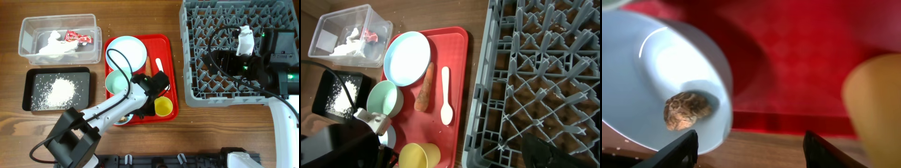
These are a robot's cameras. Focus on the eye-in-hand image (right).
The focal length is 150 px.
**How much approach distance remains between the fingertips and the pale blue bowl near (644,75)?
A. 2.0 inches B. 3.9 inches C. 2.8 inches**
A. 2.0 inches

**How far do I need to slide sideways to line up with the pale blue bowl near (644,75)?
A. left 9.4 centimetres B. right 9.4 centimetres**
A. left 9.4 centimetres

